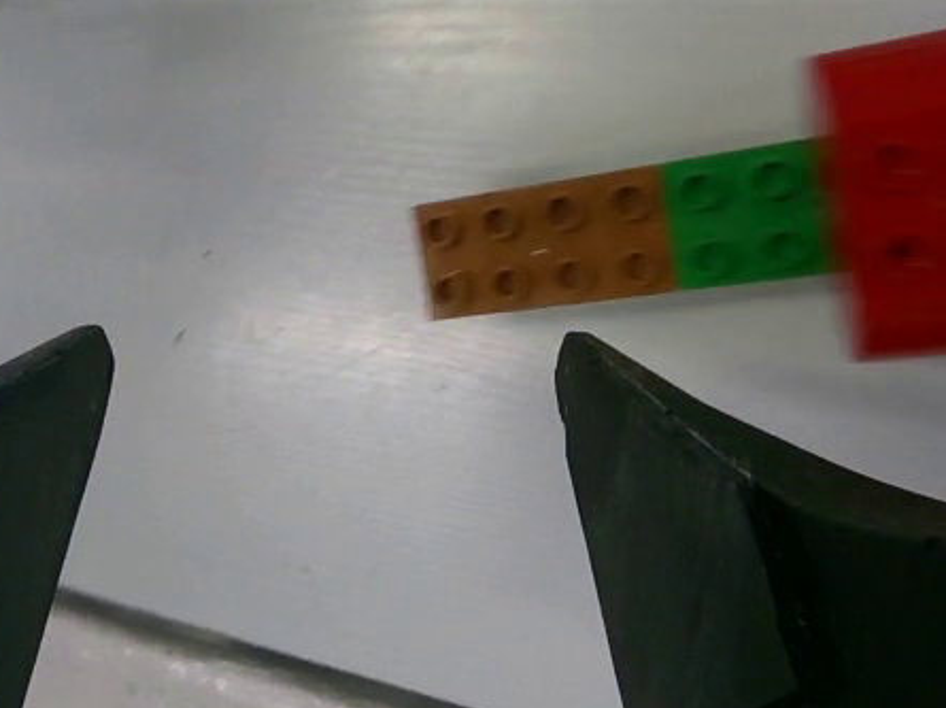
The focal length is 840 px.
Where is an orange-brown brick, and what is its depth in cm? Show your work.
Position in the image: (577, 241)
Endpoints: (425, 265), (667, 227)
Size in pixels = √((667 - 425)² + (265 - 227)²) = 245 px
Real size ≈ 6.2 cm
Depth = focal length · real size / size in pixels = 840 · 6.2 / 245 = 21.3 cm
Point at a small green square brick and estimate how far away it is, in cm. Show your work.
Position in the image: (747, 209)
Endpoints: (737, 152), (757, 280)
Size in pixels = √((757 - 737)² + (280 - 152)²) = 130 px
Real size ≈ 3.0 cm
Depth = focal length · real size / size in pixels = 840 · 3.0 / 130 = 19.4 cm
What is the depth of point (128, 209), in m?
0.31
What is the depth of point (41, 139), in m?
0.32
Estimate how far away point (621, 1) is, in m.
0.24
